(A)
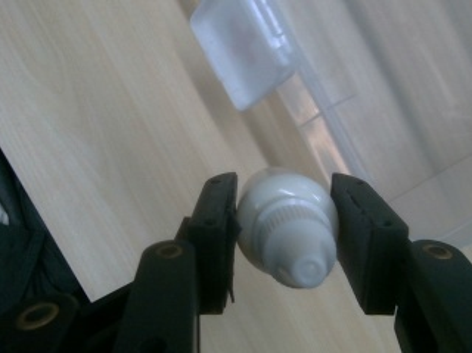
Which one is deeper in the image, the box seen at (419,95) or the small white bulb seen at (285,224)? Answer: the box
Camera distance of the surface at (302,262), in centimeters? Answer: 7.1 cm
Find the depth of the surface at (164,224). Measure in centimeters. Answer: 26.6 cm
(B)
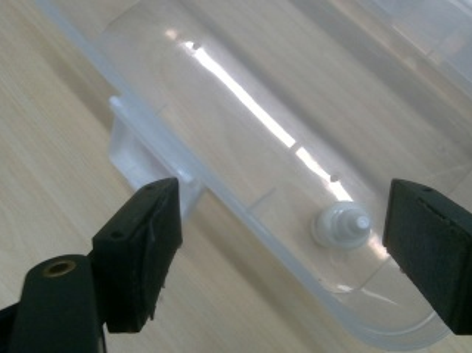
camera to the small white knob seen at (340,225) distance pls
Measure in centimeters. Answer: 24.4 cm
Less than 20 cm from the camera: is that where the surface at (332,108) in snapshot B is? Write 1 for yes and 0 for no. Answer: 0
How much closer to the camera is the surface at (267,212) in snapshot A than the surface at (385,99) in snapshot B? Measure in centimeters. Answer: 17.4 cm
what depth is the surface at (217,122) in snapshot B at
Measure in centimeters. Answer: 26.6 cm
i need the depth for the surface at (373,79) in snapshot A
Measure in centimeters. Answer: 26.1 cm
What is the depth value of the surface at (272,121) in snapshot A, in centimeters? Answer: 26.2 cm
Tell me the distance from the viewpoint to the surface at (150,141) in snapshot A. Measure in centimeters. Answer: 26.3 cm
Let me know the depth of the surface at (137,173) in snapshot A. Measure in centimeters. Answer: 26.4 cm
